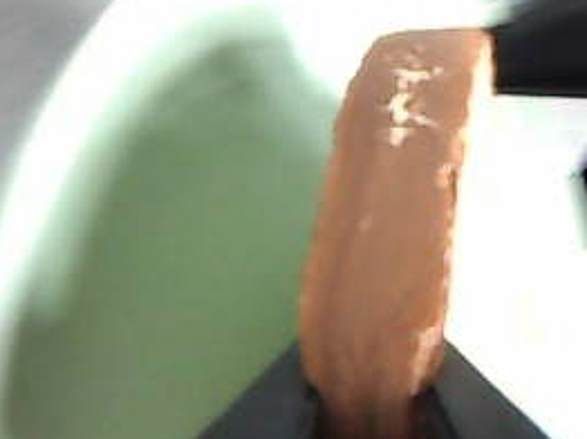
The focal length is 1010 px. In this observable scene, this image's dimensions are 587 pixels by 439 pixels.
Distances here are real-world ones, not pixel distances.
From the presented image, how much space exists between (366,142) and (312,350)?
0.024 metres

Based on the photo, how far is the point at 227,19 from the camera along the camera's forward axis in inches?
8.95

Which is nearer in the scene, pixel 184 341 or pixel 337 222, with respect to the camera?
pixel 337 222

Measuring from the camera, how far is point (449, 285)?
0.110 meters

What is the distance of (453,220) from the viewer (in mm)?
111

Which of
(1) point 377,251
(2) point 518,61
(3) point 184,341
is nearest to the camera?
(1) point 377,251

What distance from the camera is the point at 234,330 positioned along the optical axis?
230 millimetres

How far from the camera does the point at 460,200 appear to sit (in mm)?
113

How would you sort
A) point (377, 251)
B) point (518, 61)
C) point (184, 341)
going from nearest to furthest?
point (377, 251) → point (518, 61) → point (184, 341)

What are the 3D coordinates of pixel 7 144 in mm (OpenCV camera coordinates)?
(-96, -26, 353)

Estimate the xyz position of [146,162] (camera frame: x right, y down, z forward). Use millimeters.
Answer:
(-32, -13, 227)

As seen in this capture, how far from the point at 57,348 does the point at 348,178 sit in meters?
0.136

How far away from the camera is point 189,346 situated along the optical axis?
0.229 metres

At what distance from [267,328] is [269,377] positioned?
0.116m

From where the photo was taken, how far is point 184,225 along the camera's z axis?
228mm

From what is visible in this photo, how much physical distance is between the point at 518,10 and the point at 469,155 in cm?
9.4

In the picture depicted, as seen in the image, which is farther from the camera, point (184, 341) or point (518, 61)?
point (184, 341)

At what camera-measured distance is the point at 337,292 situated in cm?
10.9

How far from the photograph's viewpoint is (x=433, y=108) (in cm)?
11.7

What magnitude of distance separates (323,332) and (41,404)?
140 mm

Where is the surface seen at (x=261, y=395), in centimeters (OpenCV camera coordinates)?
(-0.3, 1.9, 11.0)
